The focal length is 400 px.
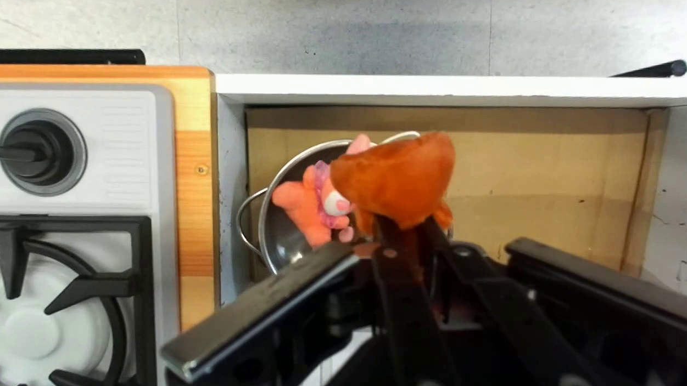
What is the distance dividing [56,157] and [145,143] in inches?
1.82

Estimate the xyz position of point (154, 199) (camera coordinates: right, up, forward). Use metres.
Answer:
(-0.107, -0.004, 0.227)

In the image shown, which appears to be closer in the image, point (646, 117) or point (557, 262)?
point (557, 262)

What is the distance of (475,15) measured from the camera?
2.584ft

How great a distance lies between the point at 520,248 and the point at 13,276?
0.248 m

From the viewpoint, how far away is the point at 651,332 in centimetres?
9.4

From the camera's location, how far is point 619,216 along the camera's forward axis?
329 mm

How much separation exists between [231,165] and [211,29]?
24.75 inches

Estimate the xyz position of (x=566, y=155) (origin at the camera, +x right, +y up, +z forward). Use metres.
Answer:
(0.176, 0.030, 0.320)

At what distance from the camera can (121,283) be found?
0.216 meters

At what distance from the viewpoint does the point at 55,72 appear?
226 mm

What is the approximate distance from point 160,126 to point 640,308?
226 millimetres

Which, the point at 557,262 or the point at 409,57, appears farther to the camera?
the point at 409,57

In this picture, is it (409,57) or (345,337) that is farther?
(409,57)

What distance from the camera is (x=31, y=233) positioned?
0.218m

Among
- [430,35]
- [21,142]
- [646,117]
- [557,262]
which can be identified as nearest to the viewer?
[557,262]

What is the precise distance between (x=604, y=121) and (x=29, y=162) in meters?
0.385

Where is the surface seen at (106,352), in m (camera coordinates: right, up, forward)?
(-0.134, -0.090, 0.228)

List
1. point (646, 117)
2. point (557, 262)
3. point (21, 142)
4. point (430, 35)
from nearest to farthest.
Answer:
point (557, 262), point (21, 142), point (646, 117), point (430, 35)

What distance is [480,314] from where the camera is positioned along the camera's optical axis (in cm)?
9.7

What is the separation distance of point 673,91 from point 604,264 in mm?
154

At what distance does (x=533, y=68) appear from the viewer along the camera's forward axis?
0.797 meters

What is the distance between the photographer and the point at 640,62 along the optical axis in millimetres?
794
